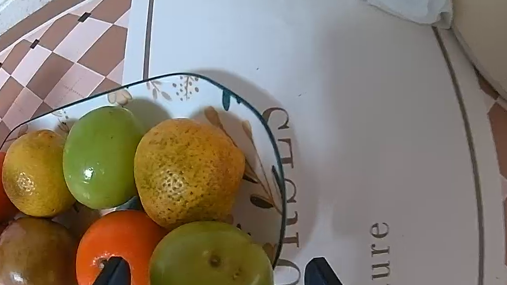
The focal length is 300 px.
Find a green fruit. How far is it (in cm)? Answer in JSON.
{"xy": [211, 279], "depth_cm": 10.2}
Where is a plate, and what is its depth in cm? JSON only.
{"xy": [195, 96], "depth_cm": 17.5}
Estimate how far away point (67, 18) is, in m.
0.26
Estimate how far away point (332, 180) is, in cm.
16.5
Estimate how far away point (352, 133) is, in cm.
16.4
